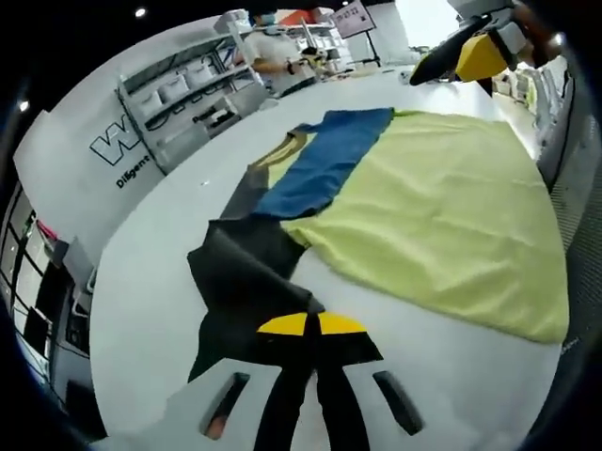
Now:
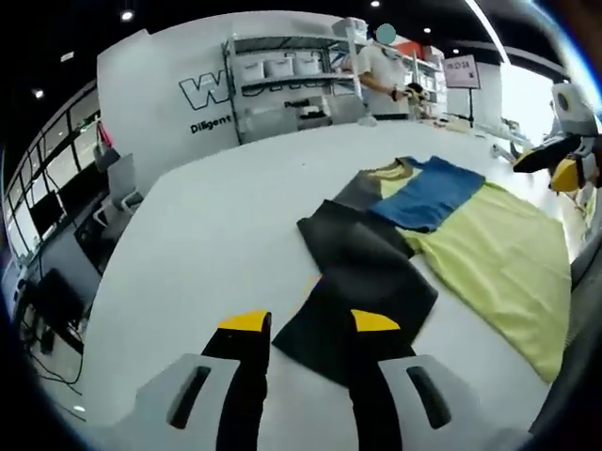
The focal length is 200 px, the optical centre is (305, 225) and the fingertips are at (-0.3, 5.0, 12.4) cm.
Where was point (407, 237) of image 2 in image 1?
[290, 231]
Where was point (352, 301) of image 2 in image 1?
[227, 346]
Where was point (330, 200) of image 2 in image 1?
[216, 219]
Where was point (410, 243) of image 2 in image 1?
[295, 238]
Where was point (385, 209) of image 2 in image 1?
[268, 204]
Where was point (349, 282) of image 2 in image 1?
[225, 324]
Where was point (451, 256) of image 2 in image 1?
[351, 235]
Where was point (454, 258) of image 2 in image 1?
[357, 235]
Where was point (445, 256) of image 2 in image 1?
[343, 238]
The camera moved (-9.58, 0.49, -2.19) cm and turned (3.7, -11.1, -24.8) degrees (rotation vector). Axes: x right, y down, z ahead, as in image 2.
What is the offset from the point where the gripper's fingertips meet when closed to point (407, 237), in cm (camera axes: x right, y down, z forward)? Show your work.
Same point in image 1: (290, 231)
Lens distortion: too large to triangulate
Estimated depth ≈ 20.0 cm
Right of the camera ≈ 11.3 cm
Down from the camera ≈ 1.3 cm
From the fingertips = (right, down, depth) − fingertips = (11.3, 1.3, 20.0) − (-0.3, 5.0, 12.4) = (11.6, -3.7, 7.6) cm
If I closed now, would that point be between the fingertips? no
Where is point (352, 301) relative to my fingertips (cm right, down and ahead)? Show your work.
Same point in image 1: (227, 346)
Lens distortion: too large to triangulate
Estimated depth ≈ 14.8 cm
Right of the camera ≈ 3.7 cm
Down from the camera ≈ 6.0 cm
From the fingertips = (right, down, depth) − fingertips = (3.7, 6.0, 14.8) − (-0.3, 5.0, 12.4) = (4.0, 1.0, 2.4) cm
If I closed now, would that point be between the fingertips? no
